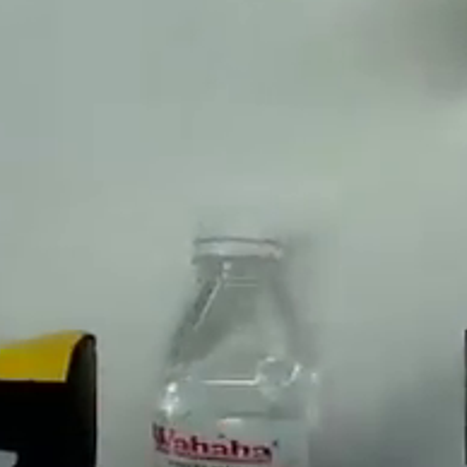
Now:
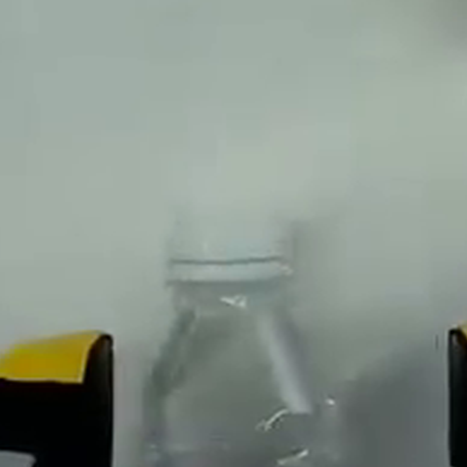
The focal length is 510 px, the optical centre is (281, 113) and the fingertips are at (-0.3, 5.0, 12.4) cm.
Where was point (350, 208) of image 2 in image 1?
[337, 238]
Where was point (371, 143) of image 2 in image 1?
[358, 180]
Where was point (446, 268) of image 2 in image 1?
[425, 297]
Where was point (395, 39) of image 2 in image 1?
[384, 94]
